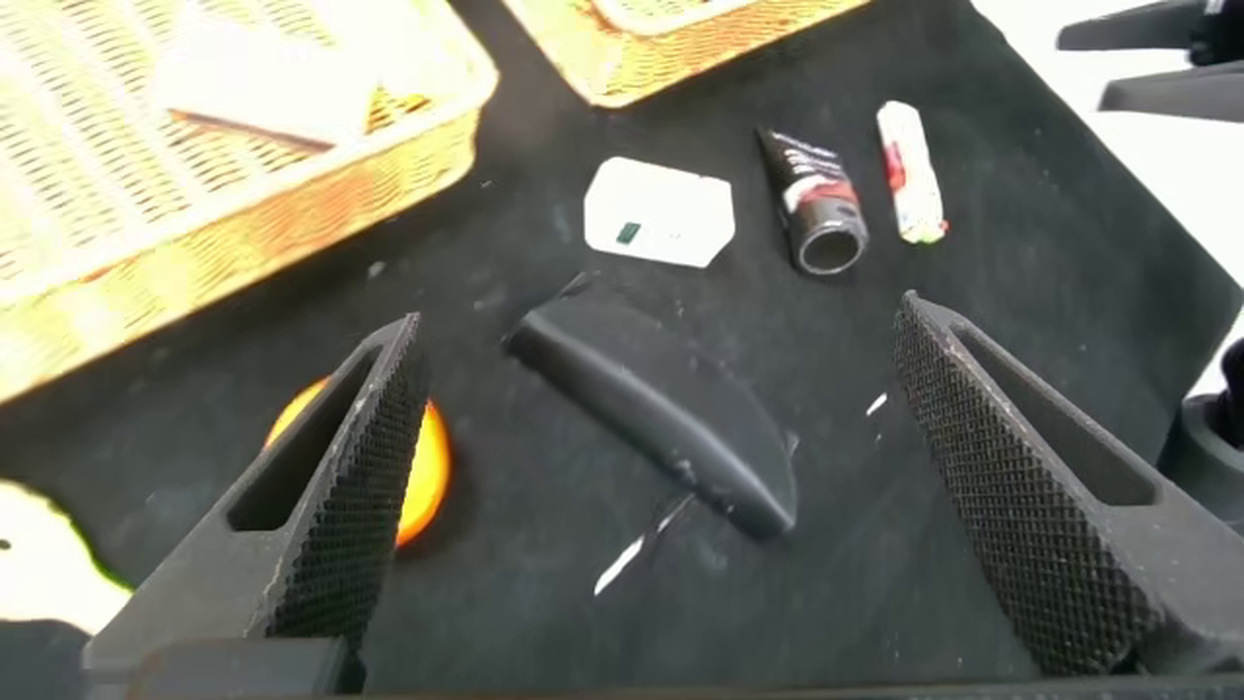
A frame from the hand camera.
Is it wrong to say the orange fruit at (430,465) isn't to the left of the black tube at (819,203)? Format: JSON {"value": "yes"}
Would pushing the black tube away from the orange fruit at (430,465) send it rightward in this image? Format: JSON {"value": "yes"}
